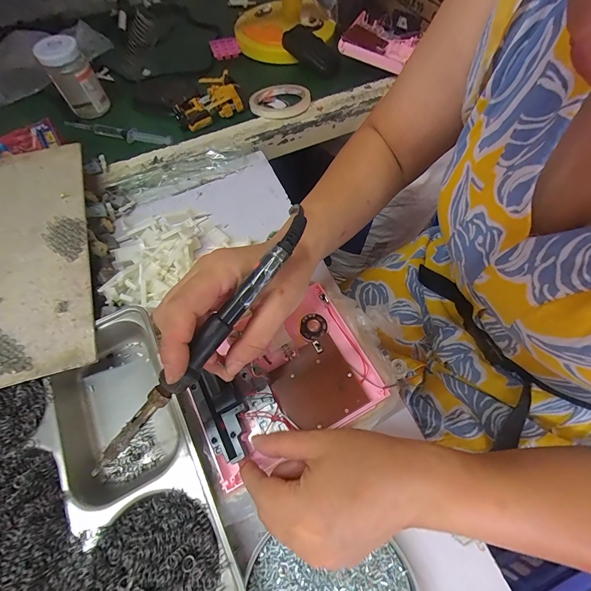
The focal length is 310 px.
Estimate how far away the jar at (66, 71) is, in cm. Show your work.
Opposite edges: (47, 36), (101, 117)
Actual size ~ 15.4 cm
Size in pixels = sqrt((101 - 47)**2 + (117 - 36)**2) = 97 px
Distance = focal length * actual size / size in pixels = 310 * 15.4 / 97 = 49.2 cm
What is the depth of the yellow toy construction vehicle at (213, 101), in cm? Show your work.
Opposite edges: (175, 114), (238, 88)
Actual size ~ 11.1 cm
Size in pixels = sqrt((238 - 175)**2 + (114 - 88)**2) = 68 px
Distance = focal length * actual size / size in pixels = 310 * 11.1 / 68 = 50.6 cm
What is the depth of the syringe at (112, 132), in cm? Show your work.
Opposite edges: (65, 125), (173, 140)
Actual size ~ 17.4 cm
Size in pixels = sqrt((173 - 65)**2 + (140 - 125)**2) = 109 px
Distance = focal length * actual size / size in pixels = 310 * 17.4 / 109 = 49.5 cm
